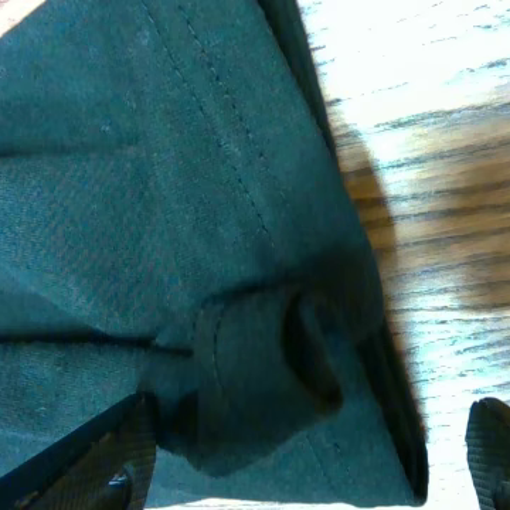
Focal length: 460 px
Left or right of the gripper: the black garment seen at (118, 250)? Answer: left
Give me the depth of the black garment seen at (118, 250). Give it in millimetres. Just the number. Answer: 128
